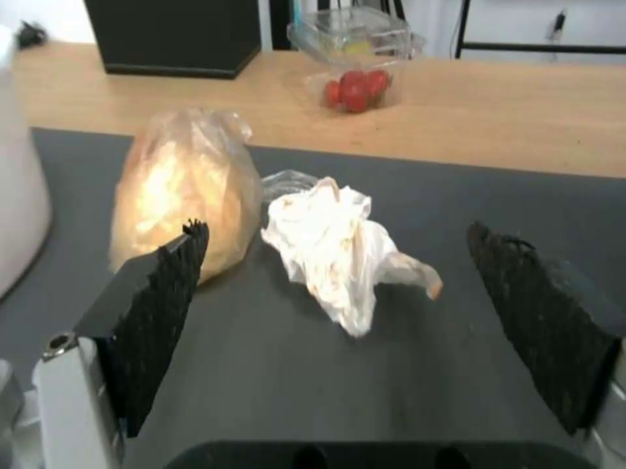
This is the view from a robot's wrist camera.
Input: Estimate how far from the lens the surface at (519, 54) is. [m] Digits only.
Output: 2.324
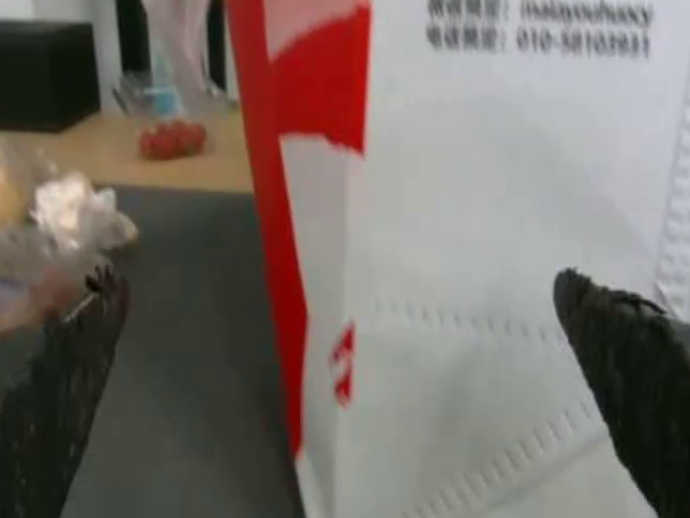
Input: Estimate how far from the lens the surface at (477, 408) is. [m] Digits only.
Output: 0.173
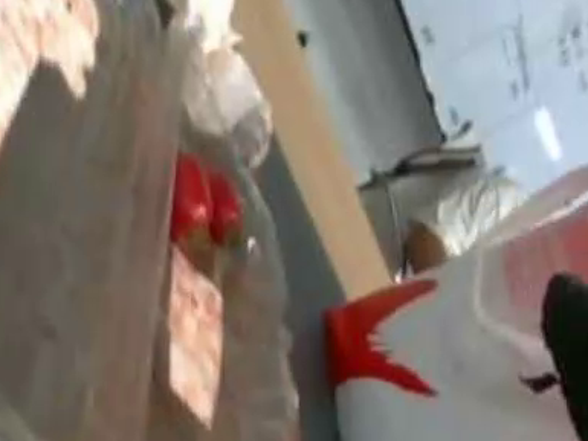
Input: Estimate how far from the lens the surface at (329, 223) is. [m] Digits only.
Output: 0.661
